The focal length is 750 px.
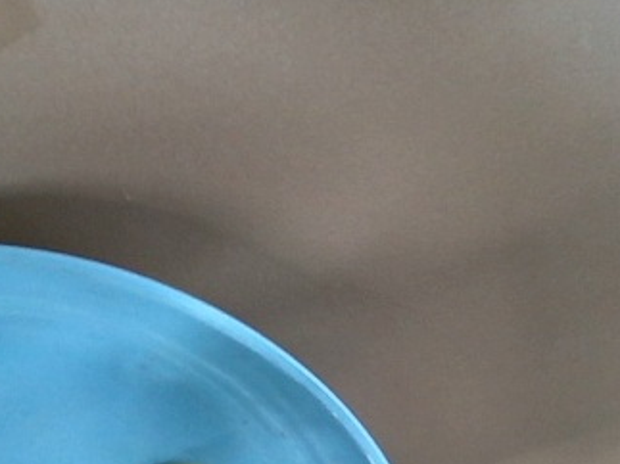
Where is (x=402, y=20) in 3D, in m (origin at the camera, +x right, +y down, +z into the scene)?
(0.017, -0.041, 0.153)

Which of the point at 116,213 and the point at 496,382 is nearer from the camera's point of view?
the point at 116,213

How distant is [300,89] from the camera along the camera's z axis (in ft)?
0.501

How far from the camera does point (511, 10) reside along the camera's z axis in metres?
0.156

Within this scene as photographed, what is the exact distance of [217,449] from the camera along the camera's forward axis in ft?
0.540

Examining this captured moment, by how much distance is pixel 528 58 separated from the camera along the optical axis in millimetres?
159

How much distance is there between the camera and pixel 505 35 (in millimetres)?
157

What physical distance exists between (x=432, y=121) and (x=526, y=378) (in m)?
0.066

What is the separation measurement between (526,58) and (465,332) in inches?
2.35

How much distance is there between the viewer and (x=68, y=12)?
141 millimetres

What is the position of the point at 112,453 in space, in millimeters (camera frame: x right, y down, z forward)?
(-45, 50, 162)

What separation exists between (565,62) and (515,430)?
85 mm

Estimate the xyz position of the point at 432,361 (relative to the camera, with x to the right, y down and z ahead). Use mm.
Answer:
(28, 30, 174)

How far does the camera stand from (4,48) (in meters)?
0.141

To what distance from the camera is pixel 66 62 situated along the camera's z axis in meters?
0.144

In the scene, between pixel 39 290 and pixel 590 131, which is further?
pixel 590 131

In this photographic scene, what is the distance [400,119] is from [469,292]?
0.042m

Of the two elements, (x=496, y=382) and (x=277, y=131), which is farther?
(x=496, y=382)

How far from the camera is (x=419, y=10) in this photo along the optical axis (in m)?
0.153

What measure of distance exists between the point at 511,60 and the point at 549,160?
2.3 centimetres
